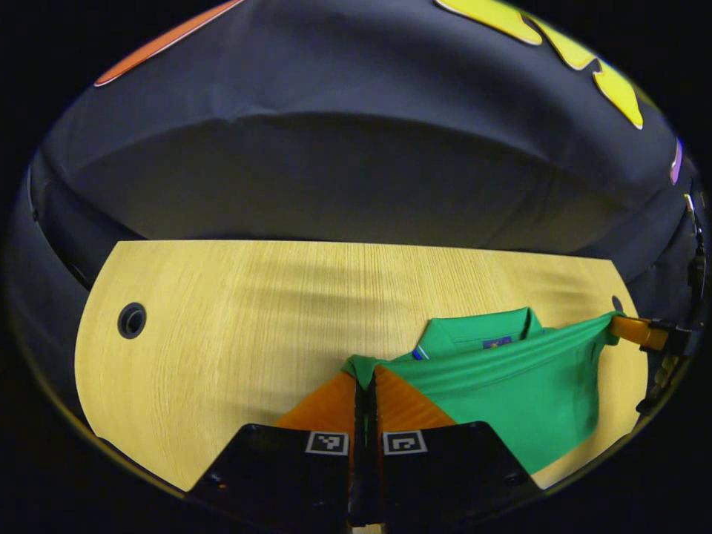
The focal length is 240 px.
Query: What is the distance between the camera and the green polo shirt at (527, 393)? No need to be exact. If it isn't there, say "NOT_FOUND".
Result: 0.16 m
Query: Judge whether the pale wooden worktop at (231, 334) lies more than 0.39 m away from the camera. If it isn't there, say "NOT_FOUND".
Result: No
